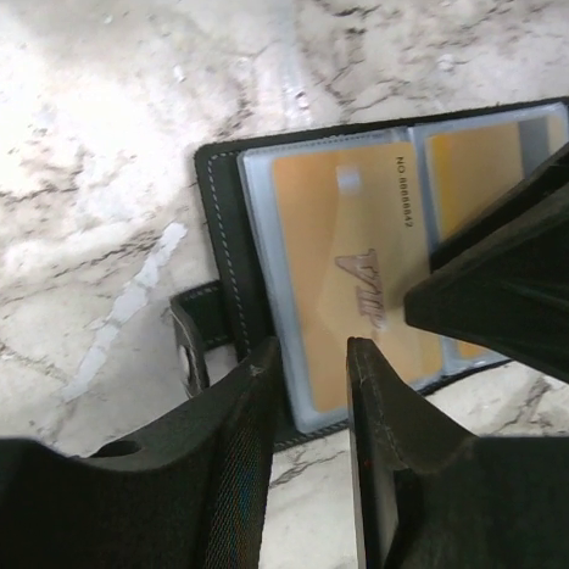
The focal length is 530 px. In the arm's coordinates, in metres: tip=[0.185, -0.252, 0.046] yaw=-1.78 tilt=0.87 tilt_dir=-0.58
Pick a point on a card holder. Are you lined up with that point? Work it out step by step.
Card holder: at (226, 310)
Going straight down, the gripper lands at: (275, 328)
Error right in the image ≈ -0.018 m
Error up in the image ≈ 0.008 m
Image right, in the arm's axes = (cos(yaw), sin(yaw)) = (cos(-1.78), sin(-1.78)) = (-0.208, -0.978)
Image up, in the arm's axes = (-sin(yaw), cos(yaw)) = (0.978, -0.208)
Move = error right × image right + error up × image up = -0.018 × (-0.208, -0.978) + 0.008 × (0.978, -0.208) = (0.012, 0.016) m
Goal = tip + move = (0.185, -0.252) + (0.012, 0.016) = (0.197, -0.236) m
Distance to move = √(0.012² + 0.016²) = 0.02000 m
Lined up (within 0.02 m)? 0.02000 ≥ 0.02, so no
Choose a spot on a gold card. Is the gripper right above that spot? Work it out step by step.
Gold card: at (347, 191)
Going straight down, the gripper lands at: (275, 328)
Error right in the image ≈ 0.023 m
Error up in the image ≈ 0.047 m
Image right, in the arm's axes = (cos(yaw), sin(yaw)) = (cos(-1.78), sin(-1.78)) = (-0.208, -0.978)
Image up, in the arm's axes = (-sin(yaw), cos(yaw)) = (0.978, -0.208)
Move = error right × image right + error up × image up = 0.023 × (-0.208, -0.978) + 0.047 × (0.978, -0.208) = (0.041, -0.032) m
Goal = tip + move = (0.185, -0.252) + (0.041, -0.032) = (0.226, -0.284) m
Distance to move = √(0.041² + (-0.032)²) = 0.052 m
Lined up (within 0.02 m)? 0.052 ≥ 0.02, so no
